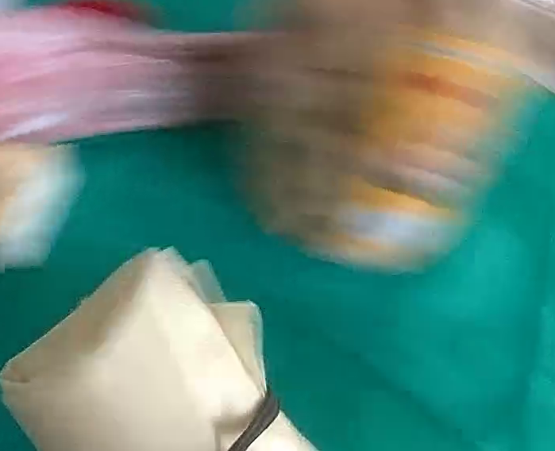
Query: distance from camera to pixel (398, 233)?
Result: Looks like 0.199m.
Query: Determine the distance from pixel (477, 402) to pixel (545, 147).
Result: My estimate is 0.237m.
Query: Please report the distance between the lens and pixel (545, 147).
Result: The depth is 0.343m.
Query: what is distance of pixel (201, 86) to the camera
Result: I'd say 0.267m.
